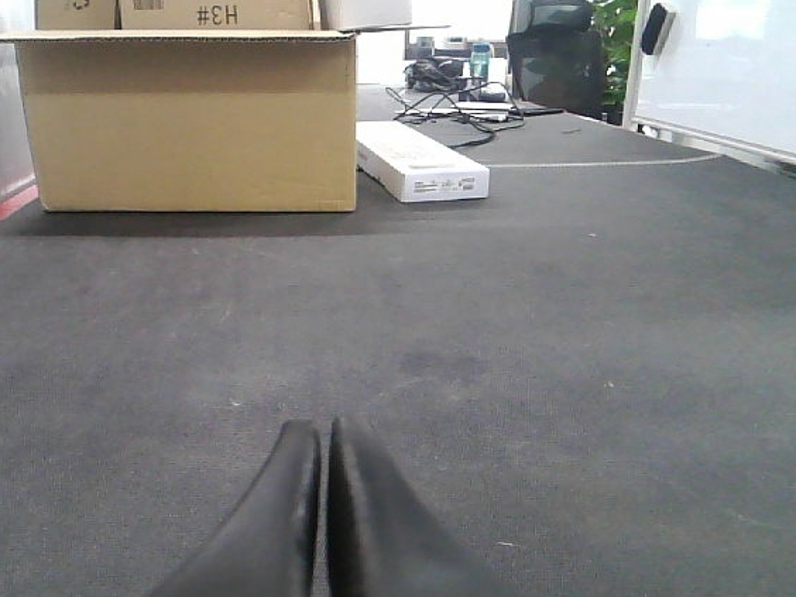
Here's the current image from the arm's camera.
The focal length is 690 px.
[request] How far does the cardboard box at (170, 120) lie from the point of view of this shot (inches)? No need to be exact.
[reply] Roughly 37 in from the viewpoint.
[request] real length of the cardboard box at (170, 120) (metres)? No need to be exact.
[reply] It comes to about 0.44 m.
